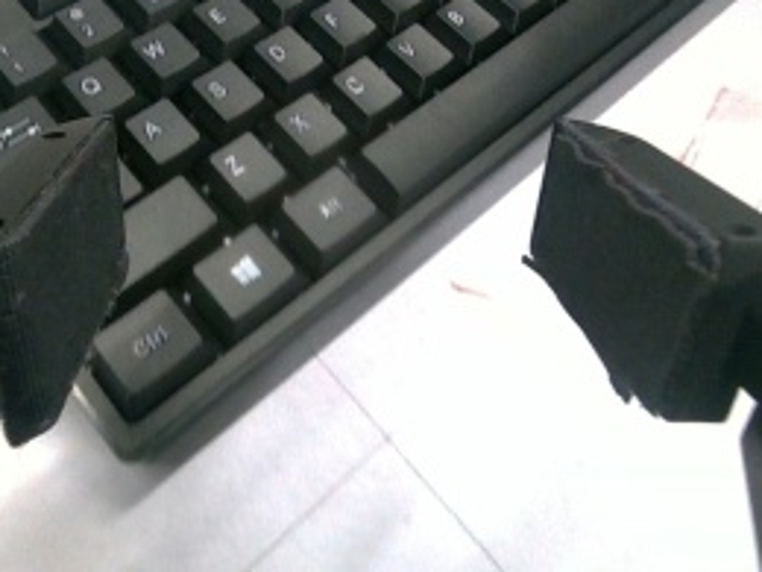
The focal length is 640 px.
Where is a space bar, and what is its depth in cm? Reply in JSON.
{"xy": [458, 124], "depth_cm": 15.3}
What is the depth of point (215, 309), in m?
0.128
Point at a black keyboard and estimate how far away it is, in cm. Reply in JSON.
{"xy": [332, 30], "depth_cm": 16.2}
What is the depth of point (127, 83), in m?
0.154
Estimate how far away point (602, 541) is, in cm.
12.7
